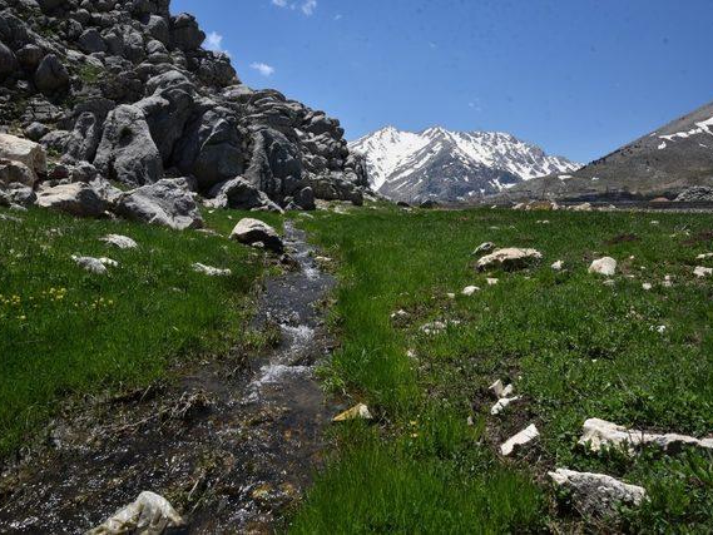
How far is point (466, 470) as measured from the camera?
5.31m

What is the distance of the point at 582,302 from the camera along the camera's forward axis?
10.4 metres

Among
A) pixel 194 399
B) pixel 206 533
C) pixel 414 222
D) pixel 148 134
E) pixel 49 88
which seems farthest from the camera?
pixel 49 88

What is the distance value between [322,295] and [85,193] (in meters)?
14.0

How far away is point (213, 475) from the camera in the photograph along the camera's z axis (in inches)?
222

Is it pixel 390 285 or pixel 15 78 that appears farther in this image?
pixel 15 78

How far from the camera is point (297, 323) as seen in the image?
38.9 ft

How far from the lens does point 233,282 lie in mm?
14106

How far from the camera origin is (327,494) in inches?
186

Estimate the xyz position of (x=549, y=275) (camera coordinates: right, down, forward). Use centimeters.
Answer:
(576, 23, 1336)

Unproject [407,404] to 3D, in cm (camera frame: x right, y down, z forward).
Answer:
(80, 212, 699)

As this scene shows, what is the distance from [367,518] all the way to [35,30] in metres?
82.2

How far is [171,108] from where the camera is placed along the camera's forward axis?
5145 cm

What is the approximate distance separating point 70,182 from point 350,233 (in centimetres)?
1551

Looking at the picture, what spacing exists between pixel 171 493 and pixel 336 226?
29.3m

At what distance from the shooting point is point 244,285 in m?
14.6

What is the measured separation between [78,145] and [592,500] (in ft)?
153

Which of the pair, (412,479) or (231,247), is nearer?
(412,479)

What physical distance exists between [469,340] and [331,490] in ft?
16.1

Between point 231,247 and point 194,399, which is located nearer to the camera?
point 194,399

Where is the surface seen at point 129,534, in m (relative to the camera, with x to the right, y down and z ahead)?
(-2.23, 2.63, 4.53)

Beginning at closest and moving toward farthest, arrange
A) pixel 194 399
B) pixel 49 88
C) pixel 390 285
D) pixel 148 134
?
1. pixel 194 399
2. pixel 390 285
3. pixel 148 134
4. pixel 49 88

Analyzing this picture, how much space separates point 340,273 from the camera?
58.6 feet
